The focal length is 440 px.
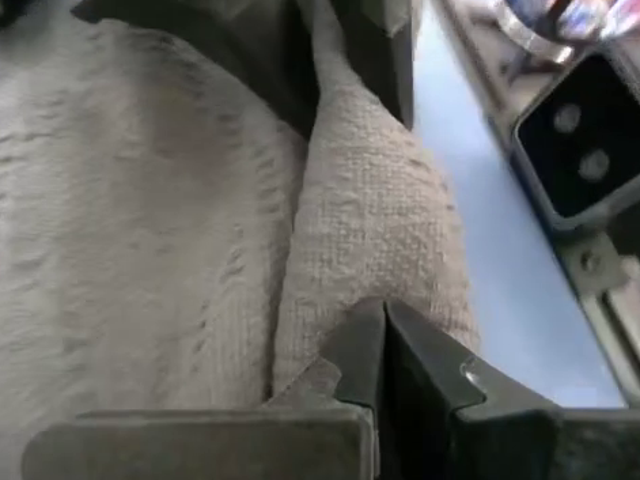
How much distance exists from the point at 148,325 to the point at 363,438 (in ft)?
0.31

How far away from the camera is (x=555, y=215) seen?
0.541 ft

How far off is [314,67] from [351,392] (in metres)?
0.11

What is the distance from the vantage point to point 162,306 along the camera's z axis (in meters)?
0.12

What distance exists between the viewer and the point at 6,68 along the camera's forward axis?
14.8 centimetres

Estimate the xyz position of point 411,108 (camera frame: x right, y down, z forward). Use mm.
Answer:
(28, -41, 136)

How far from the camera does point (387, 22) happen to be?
0.12 meters

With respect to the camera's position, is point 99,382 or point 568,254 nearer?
point 99,382

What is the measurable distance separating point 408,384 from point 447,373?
13 millimetres

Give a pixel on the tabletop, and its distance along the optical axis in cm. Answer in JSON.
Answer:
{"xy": [499, 254], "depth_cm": 16.0}

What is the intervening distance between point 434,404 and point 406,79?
0.323 ft

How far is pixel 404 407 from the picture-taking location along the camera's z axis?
0.265 feet

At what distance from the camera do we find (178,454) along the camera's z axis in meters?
0.04

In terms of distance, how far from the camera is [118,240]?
12.6 cm

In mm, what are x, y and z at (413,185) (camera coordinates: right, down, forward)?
(25, -14, 115)

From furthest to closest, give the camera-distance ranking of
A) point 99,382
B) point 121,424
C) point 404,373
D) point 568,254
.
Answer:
point 568,254 > point 99,382 > point 404,373 > point 121,424

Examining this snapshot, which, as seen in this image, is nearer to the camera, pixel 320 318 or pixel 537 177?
pixel 320 318

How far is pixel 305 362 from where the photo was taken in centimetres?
10.2
